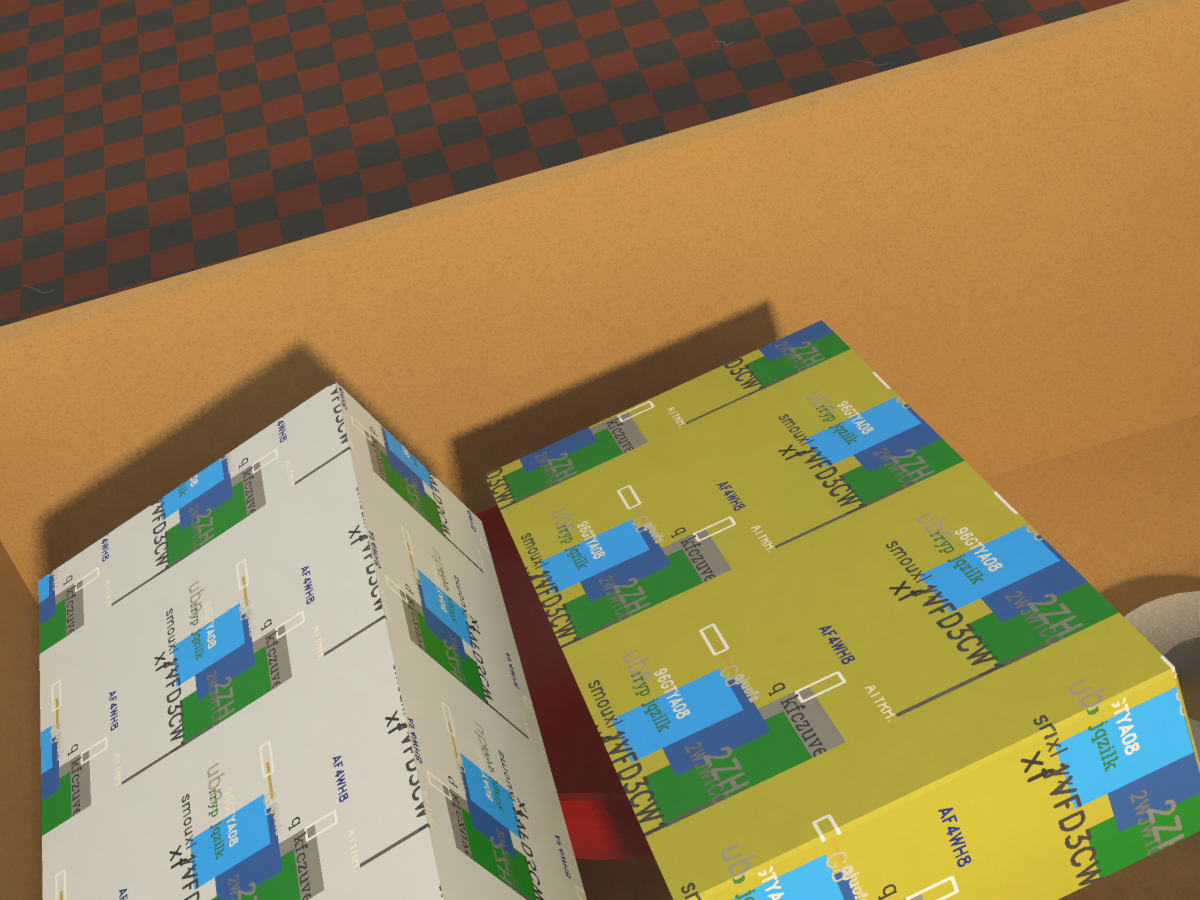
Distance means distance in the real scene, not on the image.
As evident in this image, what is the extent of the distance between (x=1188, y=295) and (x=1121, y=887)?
195 mm

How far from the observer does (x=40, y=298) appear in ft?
2.622

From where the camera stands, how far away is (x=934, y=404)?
59.6 centimetres

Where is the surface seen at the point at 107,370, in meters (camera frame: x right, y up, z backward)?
(-0.137, 0.022, -0.509)

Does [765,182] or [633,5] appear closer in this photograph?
[765,182]

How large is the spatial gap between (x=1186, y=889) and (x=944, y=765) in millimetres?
212

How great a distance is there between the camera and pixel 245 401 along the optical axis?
0.527 m

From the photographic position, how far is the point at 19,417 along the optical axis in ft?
1.680

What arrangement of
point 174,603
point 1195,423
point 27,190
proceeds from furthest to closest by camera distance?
point 27,190 > point 1195,423 > point 174,603

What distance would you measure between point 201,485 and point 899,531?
16.3 cm

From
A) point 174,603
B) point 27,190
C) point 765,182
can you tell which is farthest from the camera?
point 27,190

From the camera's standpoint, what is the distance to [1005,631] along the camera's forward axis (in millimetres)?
354

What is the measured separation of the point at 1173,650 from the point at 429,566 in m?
0.246

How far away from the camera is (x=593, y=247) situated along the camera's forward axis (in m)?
0.521

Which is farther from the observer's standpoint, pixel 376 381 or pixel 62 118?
pixel 62 118

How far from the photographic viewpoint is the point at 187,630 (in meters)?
0.404

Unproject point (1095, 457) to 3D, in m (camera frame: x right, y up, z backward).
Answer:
(0.168, -0.003, -0.623)

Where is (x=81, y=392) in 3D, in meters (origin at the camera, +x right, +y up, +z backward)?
(-0.145, 0.016, -0.512)

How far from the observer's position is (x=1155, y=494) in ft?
1.992

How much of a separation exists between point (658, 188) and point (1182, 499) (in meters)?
0.217

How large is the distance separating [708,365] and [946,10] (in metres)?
0.351

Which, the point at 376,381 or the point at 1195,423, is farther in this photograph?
the point at 1195,423

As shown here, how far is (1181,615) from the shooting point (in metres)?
0.547
